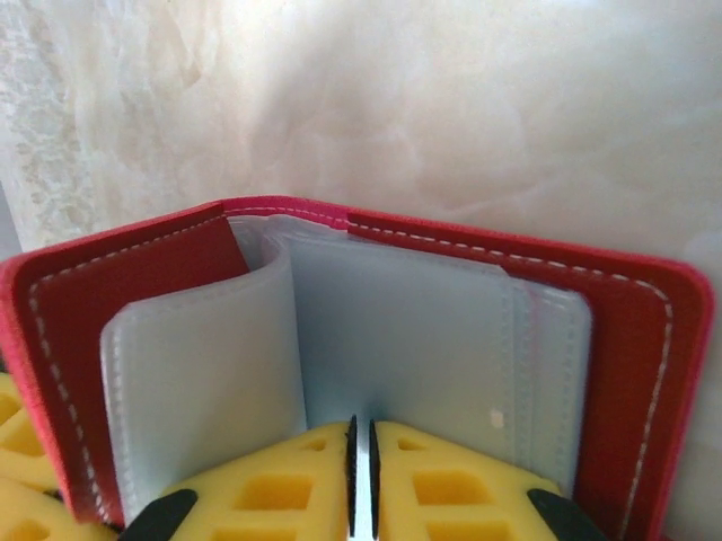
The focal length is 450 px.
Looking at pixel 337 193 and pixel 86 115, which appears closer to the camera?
pixel 337 193

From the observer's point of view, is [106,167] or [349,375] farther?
[106,167]

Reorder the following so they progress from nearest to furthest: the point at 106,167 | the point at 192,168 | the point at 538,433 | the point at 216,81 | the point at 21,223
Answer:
the point at 538,433 → the point at 216,81 → the point at 192,168 → the point at 106,167 → the point at 21,223

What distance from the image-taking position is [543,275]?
0.062 metres

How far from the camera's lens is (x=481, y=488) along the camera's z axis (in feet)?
0.219

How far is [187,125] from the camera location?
0.134 meters

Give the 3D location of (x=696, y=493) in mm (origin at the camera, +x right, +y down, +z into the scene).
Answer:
(45, 29, 58)

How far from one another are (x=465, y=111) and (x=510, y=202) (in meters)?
0.016

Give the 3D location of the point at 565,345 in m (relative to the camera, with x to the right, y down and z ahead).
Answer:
(0.028, 0.010, 0.060)

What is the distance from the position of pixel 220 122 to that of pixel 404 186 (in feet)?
0.217

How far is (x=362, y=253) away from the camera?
8.0 cm

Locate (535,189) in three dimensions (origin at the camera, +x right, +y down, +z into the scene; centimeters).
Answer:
(2.5, -1.2, 6.4)

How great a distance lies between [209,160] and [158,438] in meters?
0.088

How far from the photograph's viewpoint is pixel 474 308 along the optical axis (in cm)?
6.8

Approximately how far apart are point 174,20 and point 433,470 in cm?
13.4

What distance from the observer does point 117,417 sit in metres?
0.062

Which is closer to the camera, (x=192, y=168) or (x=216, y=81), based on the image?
(x=216, y=81)

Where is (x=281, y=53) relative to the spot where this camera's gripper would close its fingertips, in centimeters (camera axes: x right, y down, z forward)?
(-1.8, -8.3, 0.2)

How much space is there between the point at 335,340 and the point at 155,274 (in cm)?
3.6

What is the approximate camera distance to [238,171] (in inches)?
4.74

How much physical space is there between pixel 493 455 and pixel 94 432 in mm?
61

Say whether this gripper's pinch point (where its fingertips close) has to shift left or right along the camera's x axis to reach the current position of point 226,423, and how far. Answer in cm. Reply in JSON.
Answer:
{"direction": "left", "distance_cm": 2.3}

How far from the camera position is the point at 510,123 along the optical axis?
6.4 centimetres

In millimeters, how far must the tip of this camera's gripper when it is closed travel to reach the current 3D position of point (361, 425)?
4

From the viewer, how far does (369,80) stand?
0.080 metres

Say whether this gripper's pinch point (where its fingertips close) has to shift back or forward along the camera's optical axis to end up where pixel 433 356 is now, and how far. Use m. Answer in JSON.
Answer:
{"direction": "back", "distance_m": 0.018}

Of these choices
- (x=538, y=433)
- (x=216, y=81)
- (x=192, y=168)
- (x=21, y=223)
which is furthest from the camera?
(x=21, y=223)
